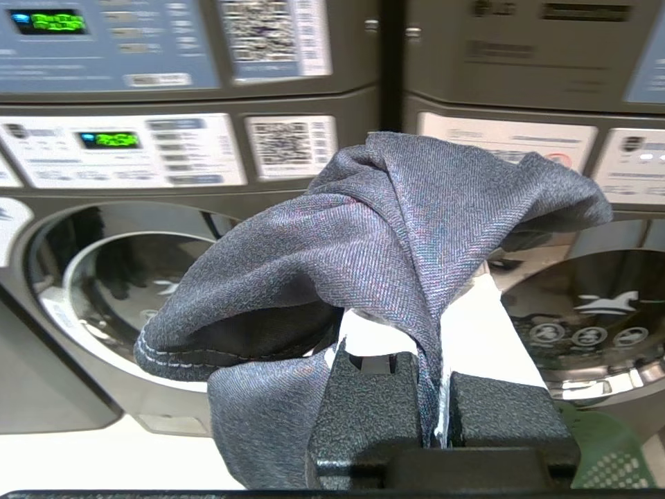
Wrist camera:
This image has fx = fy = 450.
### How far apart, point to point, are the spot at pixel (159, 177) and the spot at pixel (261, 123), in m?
0.160 meters

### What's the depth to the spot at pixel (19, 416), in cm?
122.0 centimeters

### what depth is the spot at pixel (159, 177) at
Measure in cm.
60.5 centimeters

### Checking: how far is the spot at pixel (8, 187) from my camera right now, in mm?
639 millimeters

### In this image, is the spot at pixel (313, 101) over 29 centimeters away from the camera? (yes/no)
yes

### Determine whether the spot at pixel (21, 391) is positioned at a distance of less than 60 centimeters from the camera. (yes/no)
no

